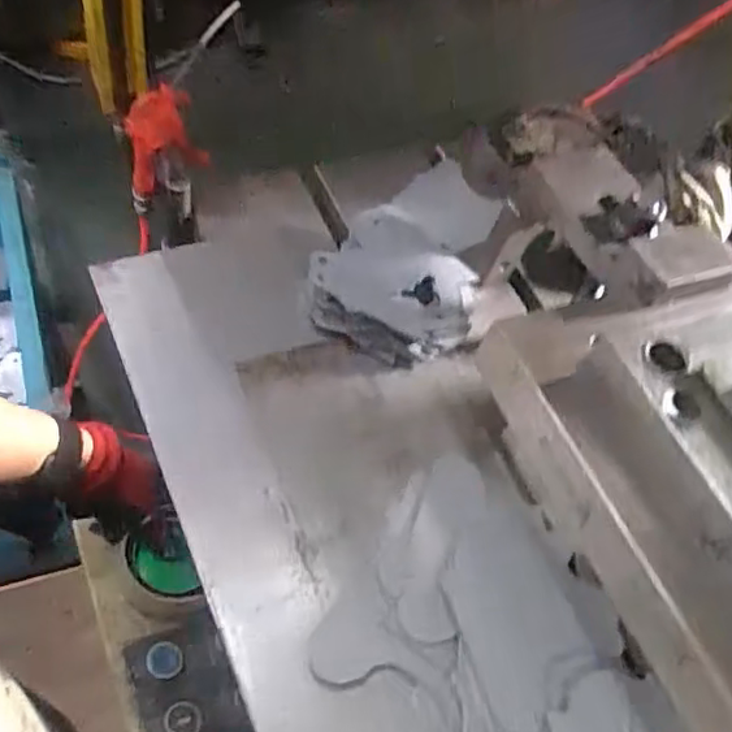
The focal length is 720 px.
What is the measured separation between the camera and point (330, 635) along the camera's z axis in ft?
1.744

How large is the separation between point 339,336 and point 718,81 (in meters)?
0.570

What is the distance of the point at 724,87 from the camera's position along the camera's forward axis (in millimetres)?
942

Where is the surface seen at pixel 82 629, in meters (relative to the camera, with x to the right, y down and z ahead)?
(-0.498, 0.465, 1.179)

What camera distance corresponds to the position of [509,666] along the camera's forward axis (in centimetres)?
52.2

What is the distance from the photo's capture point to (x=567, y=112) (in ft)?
2.962

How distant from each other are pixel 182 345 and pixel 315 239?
0.592 feet

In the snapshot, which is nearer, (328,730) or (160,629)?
(328,730)

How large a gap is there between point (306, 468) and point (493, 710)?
24.0 centimetres

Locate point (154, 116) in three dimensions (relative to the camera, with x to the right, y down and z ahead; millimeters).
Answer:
(-221, -255, 756)

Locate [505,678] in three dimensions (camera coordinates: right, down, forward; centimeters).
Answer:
(9.9, 22.6, 51.6)

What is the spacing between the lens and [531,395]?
528 mm

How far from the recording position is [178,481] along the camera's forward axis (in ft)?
1.957

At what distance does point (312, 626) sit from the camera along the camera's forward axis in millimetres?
536

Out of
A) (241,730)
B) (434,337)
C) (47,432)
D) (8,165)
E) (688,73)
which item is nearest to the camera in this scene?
(47,432)

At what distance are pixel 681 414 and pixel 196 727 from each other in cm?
42.1

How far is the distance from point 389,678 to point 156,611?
21.5 cm

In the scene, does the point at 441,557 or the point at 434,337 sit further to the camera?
the point at 434,337

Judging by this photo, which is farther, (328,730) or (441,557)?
(441,557)

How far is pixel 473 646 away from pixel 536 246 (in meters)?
0.431

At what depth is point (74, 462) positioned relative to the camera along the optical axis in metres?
0.525

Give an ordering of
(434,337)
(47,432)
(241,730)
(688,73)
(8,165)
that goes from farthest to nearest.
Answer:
(8,165)
(688,73)
(434,337)
(241,730)
(47,432)

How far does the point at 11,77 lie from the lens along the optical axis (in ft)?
7.858
